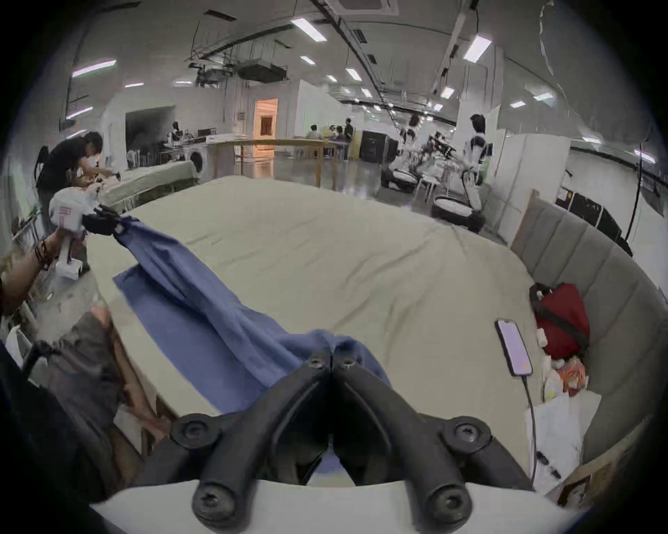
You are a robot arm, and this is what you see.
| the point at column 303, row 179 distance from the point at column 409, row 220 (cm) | 324.8 |
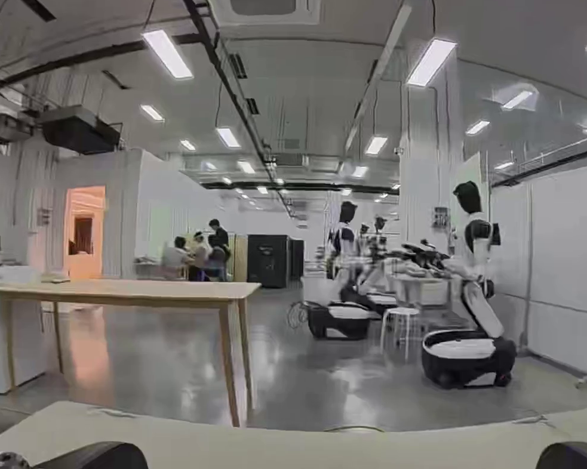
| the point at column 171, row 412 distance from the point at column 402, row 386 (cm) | 163.1 |
